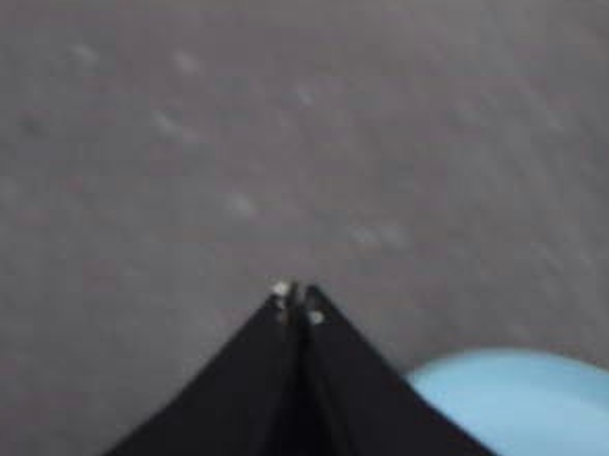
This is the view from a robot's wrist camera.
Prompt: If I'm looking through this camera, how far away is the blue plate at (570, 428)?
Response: It's 44.0 cm away.

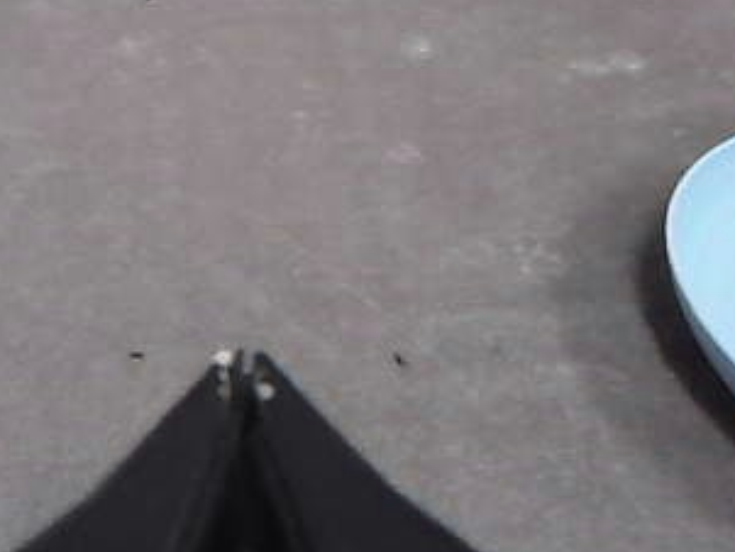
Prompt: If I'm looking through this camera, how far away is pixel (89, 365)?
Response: It's 29.8 cm away.

